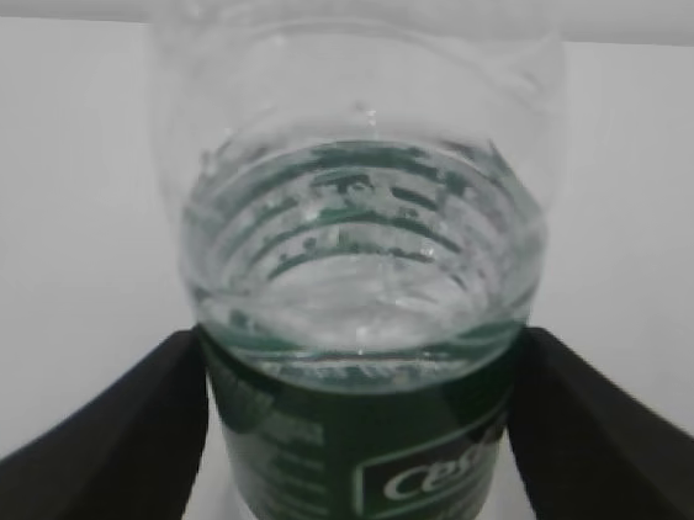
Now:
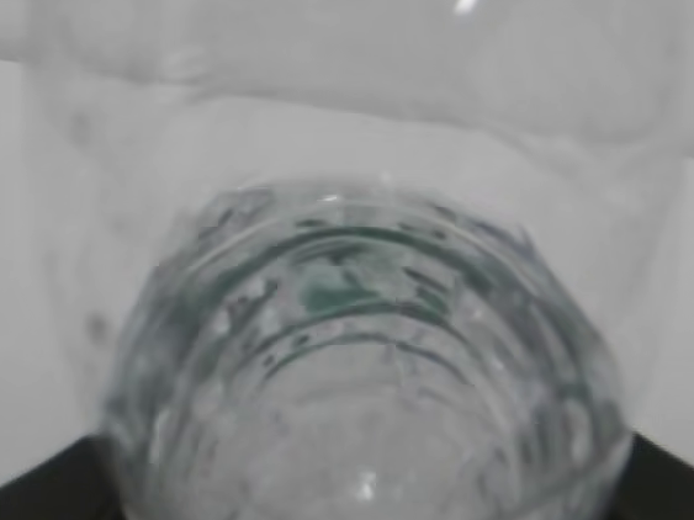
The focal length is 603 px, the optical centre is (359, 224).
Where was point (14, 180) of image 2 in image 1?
out of view
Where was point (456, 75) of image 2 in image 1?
out of view
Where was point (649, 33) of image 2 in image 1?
out of view
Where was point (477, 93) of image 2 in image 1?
out of view
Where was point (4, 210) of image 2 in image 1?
out of view
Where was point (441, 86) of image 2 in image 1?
out of view
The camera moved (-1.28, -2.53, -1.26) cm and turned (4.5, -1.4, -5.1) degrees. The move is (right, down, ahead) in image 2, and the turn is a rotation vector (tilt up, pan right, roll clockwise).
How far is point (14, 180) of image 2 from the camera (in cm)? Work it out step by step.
In image 1: out of view, so can't triangulate
Depth: about 33.3 cm
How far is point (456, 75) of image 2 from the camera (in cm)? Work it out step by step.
In image 1: out of view, so can't triangulate
Depth: about 39.3 cm
